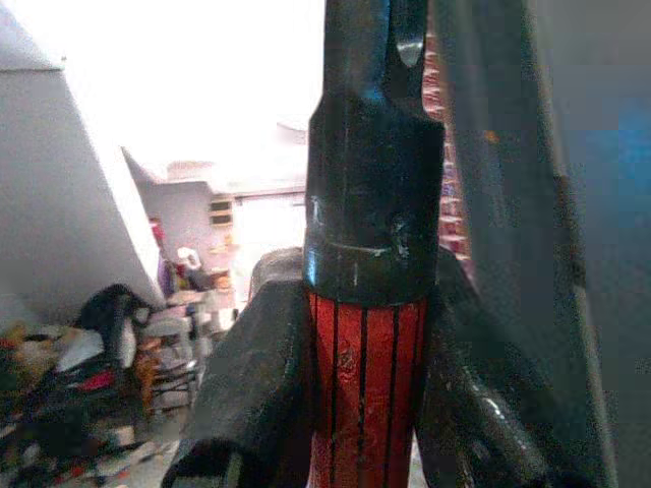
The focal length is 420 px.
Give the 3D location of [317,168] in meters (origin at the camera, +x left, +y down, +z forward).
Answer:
(0.002, -0.012, 0.066)

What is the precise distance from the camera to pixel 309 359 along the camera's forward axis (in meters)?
0.065

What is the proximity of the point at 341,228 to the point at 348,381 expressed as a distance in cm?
2.6

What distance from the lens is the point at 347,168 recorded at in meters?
0.063

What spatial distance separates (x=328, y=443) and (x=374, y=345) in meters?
0.022

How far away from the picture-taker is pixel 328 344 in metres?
0.070

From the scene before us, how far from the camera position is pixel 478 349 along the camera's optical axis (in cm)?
6.0

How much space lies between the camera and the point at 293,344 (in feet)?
0.207

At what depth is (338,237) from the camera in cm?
6.6

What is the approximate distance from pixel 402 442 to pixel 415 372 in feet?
0.053

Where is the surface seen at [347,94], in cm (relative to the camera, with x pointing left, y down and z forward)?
(-0.3, -2.2, 6.2)

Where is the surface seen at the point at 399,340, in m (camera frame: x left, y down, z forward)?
(-0.011, 0.016, 0.068)

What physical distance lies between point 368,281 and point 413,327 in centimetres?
1.1

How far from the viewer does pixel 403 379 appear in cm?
7.0

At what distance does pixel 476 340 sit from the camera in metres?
0.060

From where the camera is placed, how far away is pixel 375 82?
0.062 m

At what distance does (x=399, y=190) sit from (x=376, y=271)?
0.013 meters
